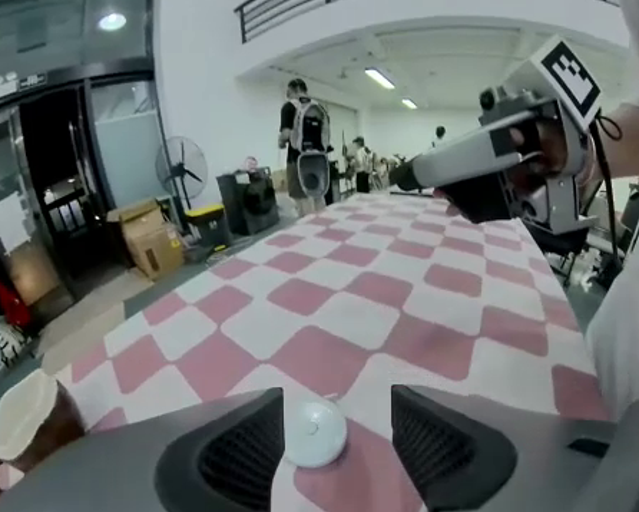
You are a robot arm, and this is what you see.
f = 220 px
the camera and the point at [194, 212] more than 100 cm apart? yes
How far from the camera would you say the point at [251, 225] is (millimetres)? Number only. 2963
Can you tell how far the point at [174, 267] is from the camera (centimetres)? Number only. 225.9
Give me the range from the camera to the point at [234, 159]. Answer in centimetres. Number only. 331.0
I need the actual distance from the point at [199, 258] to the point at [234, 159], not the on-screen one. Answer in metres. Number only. 1.818
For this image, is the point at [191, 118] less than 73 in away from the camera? no
